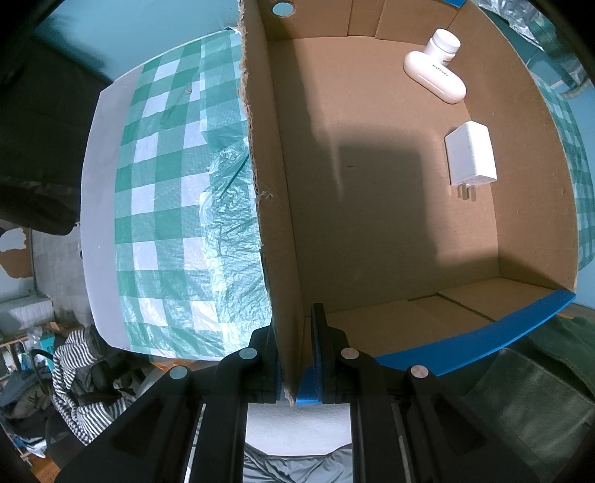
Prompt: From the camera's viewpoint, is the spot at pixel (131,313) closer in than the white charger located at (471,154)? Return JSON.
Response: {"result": false}

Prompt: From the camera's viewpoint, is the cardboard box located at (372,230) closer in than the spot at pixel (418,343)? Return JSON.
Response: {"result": false}

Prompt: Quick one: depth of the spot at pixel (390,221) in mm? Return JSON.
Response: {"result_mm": 173}

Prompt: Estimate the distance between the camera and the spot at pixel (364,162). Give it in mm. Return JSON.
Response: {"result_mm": 172}

